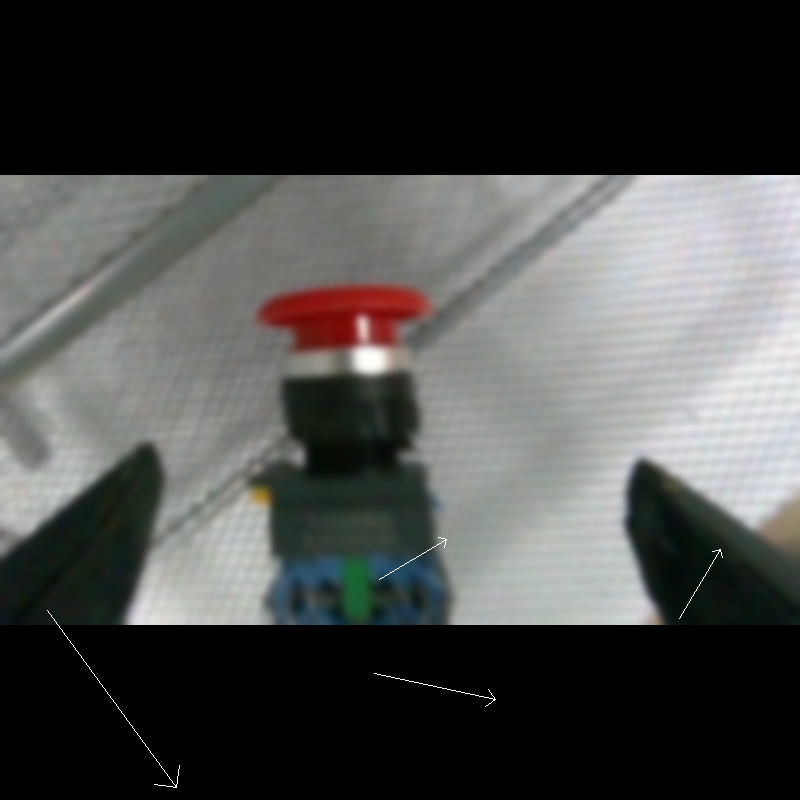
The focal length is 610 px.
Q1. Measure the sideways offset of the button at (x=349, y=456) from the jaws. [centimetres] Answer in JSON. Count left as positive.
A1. {"left_cm": 0.5}

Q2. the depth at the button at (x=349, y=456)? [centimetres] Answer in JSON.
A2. {"value_cm": 10.0}

